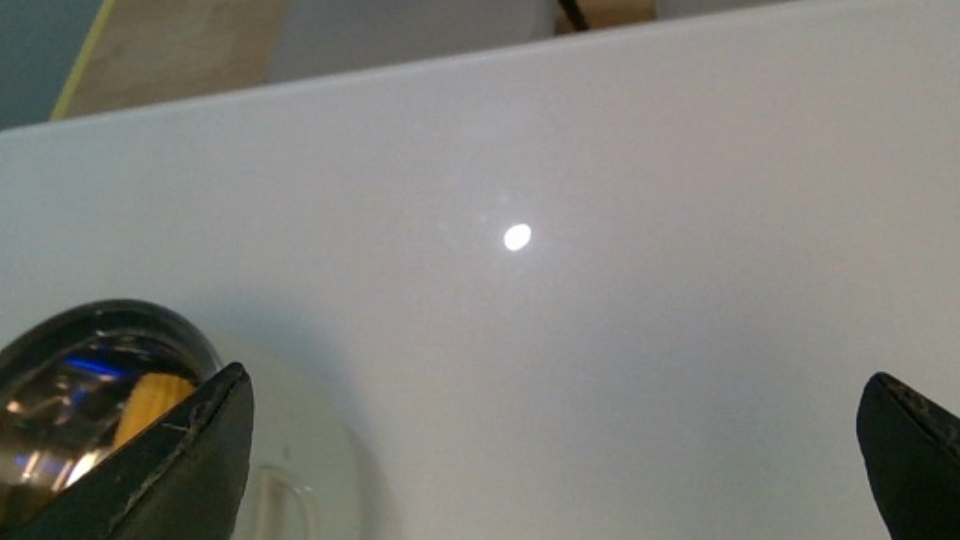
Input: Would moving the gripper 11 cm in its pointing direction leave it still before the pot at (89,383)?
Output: Yep
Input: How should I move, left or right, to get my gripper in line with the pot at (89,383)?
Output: Left
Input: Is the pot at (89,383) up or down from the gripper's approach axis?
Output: Down
